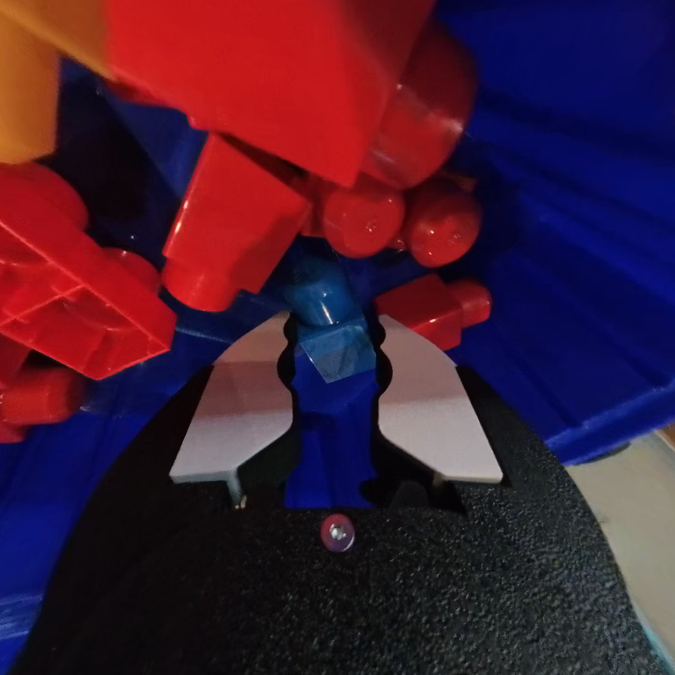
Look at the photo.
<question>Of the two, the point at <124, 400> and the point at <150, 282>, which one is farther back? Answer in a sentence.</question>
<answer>Of the pair the point at <124, 400> and the point at <150, 282>, the one farther out is the point at <124, 400>.</answer>
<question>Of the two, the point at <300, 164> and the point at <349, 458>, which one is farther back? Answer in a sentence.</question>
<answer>Of the pair the point at <300, 164> and the point at <349, 458>, the one farther out is the point at <349, 458>.</answer>
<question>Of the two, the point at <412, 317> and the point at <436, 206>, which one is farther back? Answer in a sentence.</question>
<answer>Of the pair the point at <412, 317> and the point at <436, 206>, the one farther out is the point at <412, 317>.</answer>
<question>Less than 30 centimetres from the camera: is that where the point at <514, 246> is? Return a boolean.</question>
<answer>True</answer>
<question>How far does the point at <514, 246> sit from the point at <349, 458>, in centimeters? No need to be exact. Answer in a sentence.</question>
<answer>Between the point at <349, 458> and the point at <514, 246>, the distance is 18 centimetres.</answer>
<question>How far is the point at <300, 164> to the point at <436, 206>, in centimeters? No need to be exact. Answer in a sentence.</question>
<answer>In the real scene, the point at <300, 164> and the point at <436, 206> are separated by 6 centimetres, point to point.</answer>
